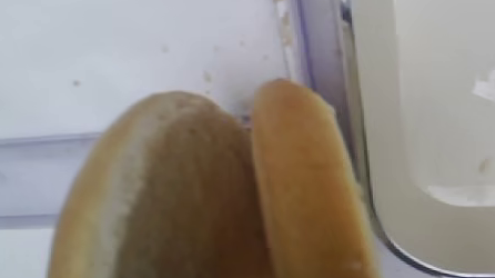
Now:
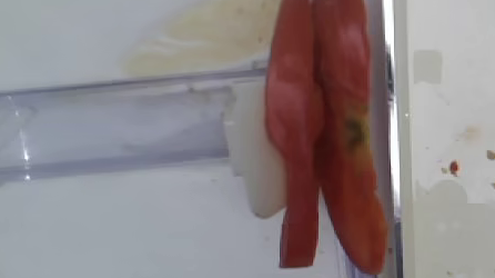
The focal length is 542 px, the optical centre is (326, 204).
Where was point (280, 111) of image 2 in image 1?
out of view
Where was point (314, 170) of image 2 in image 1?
out of view
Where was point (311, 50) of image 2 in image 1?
out of view
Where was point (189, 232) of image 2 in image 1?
out of view
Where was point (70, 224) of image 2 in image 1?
out of view
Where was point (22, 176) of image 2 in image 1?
out of view
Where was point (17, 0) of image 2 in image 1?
out of view
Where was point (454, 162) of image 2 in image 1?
out of view
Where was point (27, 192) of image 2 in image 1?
out of view
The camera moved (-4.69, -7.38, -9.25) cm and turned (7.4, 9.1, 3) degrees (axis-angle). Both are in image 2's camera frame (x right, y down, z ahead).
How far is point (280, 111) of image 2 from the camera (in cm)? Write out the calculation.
In image 1: out of view, so can't triangulate
Depth by eye ≈ 15.5 cm
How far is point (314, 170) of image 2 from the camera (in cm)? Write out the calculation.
In image 1: out of view, so can't triangulate
Depth by eye ≈ 16.1 cm
